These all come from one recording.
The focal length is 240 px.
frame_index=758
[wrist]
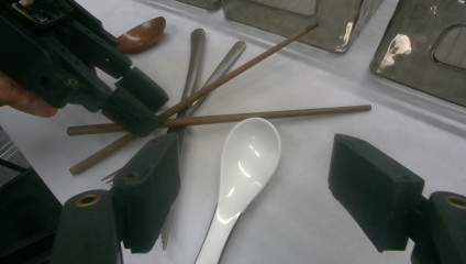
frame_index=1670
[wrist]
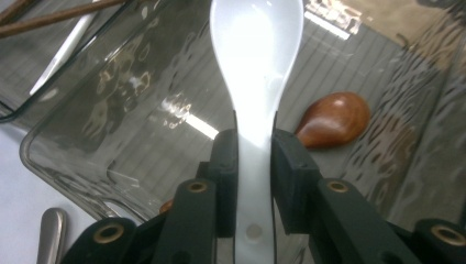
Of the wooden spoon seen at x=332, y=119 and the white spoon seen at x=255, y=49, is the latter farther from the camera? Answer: no
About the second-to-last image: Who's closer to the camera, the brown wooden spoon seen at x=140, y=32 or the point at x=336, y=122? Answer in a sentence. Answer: Of the brown wooden spoon seen at x=140, y=32 and the point at x=336, y=122, the one in front from the camera's view is the point at x=336, y=122.
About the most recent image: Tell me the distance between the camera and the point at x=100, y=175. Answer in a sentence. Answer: From the look of it, the point at x=100, y=175 is 0.178 m from the camera.
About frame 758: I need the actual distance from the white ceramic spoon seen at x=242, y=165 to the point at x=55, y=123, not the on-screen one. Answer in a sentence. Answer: As the crow flies, the white ceramic spoon seen at x=242, y=165 to the point at x=55, y=123 is 0.199 m.
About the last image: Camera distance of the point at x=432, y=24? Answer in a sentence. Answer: From the lens, the point at x=432, y=24 is about 0.199 m away.
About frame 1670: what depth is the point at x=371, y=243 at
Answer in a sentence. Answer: Measured from the camera, the point at x=371, y=243 is 0.048 m away.
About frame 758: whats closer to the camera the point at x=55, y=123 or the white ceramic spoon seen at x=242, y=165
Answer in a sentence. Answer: Of the white ceramic spoon seen at x=242, y=165 and the point at x=55, y=123, the one nearer the lens is the white ceramic spoon seen at x=242, y=165.
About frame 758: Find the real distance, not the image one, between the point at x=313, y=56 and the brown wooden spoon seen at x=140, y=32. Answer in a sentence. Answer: distance from the point at x=313, y=56 to the brown wooden spoon seen at x=140, y=32 is roughly 0.196 m
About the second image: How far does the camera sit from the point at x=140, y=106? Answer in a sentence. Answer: The camera's distance to the point at x=140, y=106 comes out to 0.194 m.
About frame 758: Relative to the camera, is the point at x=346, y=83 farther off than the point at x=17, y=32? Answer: yes
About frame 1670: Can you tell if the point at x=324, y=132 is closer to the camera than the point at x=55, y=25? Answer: yes
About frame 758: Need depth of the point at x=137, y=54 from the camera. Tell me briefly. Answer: The depth at the point at x=137, y=54 is 0.279 m.
